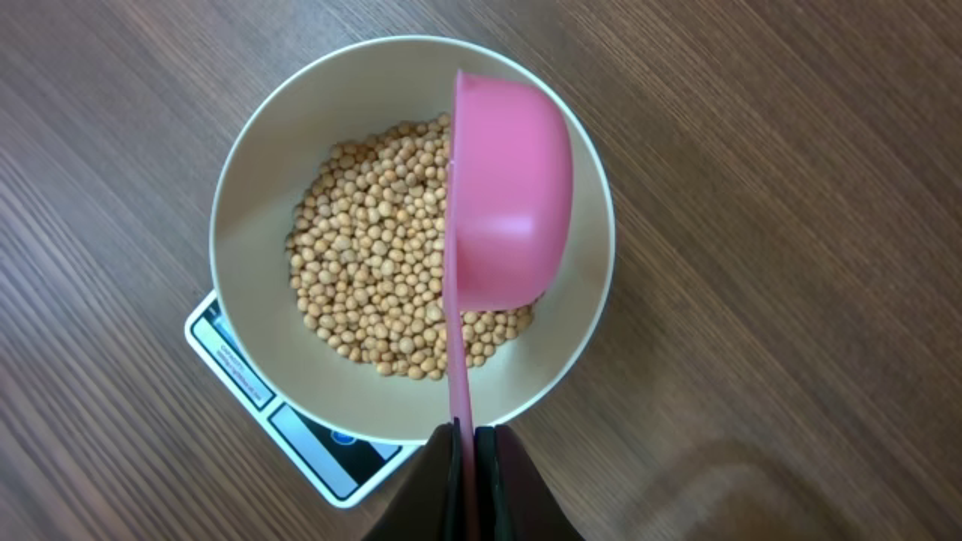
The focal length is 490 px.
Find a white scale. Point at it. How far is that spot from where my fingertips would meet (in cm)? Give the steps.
Where the fingertips would meet: pixel (475, 448), depth ≈ 9.5 cm
White scale: pixel (346, 465), depth ≈ 28.3 cm
Ahead = object depth - fingertip depth = 28.3 - 9.5 = 18.8 cm
Right of the fingertips ≈ -7.5 cm
Down from the fingertips ≈ 7.9 cm
Straight-line distance = sqrt(ahead^2 + right^2 + down^2) = sqrt(18.8^2 + (-7.5)^2 + 7.9^2) = 21.7 cm
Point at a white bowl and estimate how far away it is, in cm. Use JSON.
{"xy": [379, 83], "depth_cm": 22.1}
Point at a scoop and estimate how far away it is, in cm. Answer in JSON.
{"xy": [513, 181], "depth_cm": 11.9}
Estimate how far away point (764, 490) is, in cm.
28.4
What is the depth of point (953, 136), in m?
0.28
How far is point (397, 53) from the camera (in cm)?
20.6
